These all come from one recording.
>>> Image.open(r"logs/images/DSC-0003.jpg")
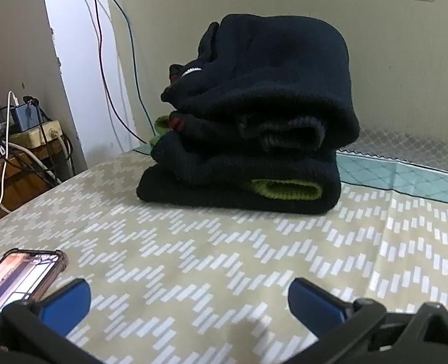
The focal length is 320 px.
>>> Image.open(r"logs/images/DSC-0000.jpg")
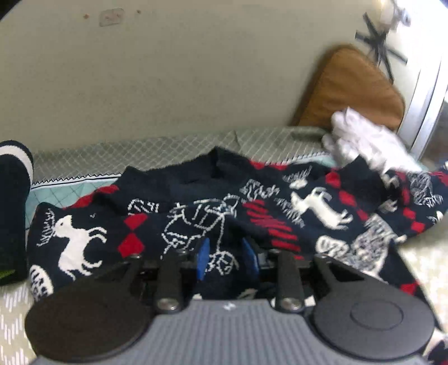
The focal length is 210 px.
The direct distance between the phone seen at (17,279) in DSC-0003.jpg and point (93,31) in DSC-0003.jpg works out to 0.50 m.
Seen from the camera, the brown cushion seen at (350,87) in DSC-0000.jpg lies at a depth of 0.31 m.
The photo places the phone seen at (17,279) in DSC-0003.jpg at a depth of 0.20 m.
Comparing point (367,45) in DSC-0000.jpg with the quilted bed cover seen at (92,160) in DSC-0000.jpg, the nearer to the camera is the quilted bed cover seen at (92,160) in DSC-0000.jpg.
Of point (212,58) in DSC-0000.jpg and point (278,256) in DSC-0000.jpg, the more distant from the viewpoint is point (212,58) in DSC-0000.jpg.
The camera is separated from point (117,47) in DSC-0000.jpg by 0.20 m.
